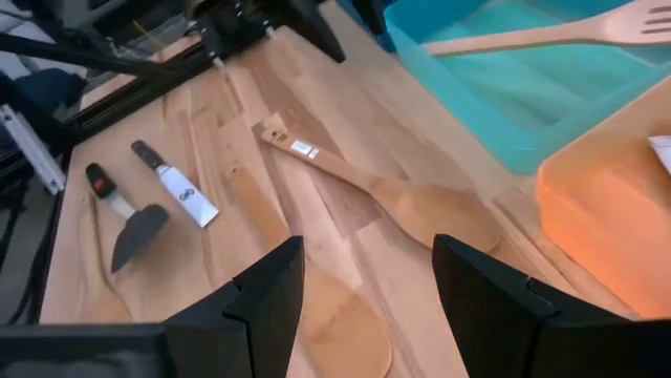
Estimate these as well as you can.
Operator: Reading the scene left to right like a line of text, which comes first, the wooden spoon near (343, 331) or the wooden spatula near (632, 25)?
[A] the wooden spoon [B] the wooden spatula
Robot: A
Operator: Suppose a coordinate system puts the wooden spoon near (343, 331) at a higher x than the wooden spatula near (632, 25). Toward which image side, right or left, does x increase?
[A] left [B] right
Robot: A
